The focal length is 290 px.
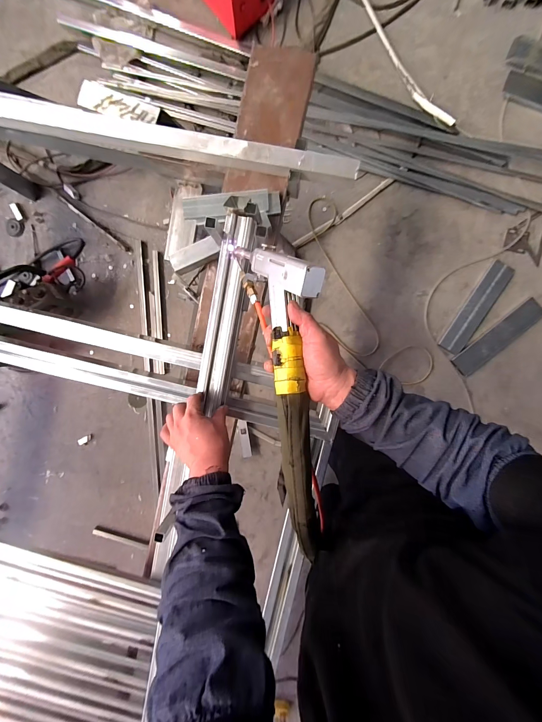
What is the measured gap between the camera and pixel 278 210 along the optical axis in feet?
2.168

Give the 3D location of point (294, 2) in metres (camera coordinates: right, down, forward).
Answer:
(0.100, -1.558, 1.253)

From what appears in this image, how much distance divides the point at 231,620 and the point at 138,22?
6.894 ft

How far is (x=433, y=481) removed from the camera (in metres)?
0.374

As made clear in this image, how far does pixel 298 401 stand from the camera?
390 mm

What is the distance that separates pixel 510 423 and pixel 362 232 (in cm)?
110.3

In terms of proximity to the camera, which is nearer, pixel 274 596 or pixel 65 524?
pixel 274 596

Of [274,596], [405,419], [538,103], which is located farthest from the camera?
[538,103]

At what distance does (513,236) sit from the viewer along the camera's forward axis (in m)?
1.262

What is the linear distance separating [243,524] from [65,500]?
90.1 centimetres

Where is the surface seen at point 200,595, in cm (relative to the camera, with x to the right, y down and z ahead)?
(-7.8, 25.9, 31.9)

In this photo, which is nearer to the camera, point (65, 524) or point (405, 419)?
point (405, 419)

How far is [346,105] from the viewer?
4.171 feet

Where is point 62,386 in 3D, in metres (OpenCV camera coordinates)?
(-0.987, 0.120, 1.364)

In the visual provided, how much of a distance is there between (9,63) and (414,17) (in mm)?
1807

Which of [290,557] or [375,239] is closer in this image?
[290,557]

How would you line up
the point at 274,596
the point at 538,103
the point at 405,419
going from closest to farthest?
the point at 405,419 → the point at 274,596 → the point at 538,103

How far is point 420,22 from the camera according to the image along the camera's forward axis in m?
1.247

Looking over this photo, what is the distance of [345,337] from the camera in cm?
135.1

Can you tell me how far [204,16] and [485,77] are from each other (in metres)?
1.240

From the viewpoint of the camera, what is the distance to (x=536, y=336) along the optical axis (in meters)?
1.280

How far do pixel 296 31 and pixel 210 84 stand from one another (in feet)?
1.424

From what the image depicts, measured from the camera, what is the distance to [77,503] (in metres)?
1.437
